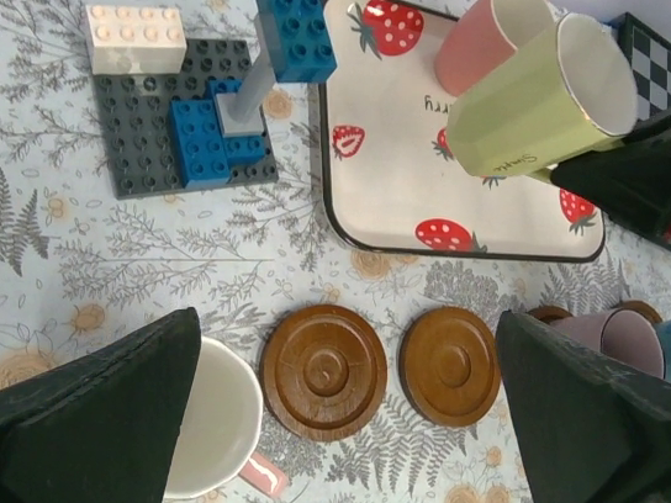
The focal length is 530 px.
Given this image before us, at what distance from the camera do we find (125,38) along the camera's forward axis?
1.239 ft

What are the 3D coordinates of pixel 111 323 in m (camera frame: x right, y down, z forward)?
(-0.158, 0.051, 0.380)

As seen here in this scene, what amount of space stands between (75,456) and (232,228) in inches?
14.05

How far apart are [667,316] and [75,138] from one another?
67.8cm

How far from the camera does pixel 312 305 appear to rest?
0.45 meters

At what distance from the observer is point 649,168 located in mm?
319

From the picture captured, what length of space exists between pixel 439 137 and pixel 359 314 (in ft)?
0.69

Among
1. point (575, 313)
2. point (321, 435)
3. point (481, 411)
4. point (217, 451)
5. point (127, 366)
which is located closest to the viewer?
point (127, 366)

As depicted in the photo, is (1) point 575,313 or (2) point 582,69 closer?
(2) point 582,69

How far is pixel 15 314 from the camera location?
0.36 metres

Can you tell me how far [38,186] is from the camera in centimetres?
38.0

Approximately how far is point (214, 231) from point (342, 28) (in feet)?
0.80

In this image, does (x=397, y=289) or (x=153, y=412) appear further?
(x=397, y=289)

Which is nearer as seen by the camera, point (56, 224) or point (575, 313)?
point (56, 224)

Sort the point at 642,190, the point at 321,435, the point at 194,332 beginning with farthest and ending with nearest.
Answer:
the point at 321,435 > the point at 642,190 > the point at 194,332

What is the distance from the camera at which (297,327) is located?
42.7 centimetres

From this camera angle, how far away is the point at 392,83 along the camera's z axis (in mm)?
531

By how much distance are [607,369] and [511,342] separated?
0.128 ft

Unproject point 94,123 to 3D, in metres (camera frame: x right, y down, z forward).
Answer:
(-0.181, -0.096, 0.405)

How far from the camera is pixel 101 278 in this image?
1.261ft

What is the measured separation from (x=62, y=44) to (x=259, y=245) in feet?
0.69

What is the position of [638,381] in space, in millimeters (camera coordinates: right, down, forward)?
(54, 23, 92)

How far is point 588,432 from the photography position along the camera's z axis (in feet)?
0.30
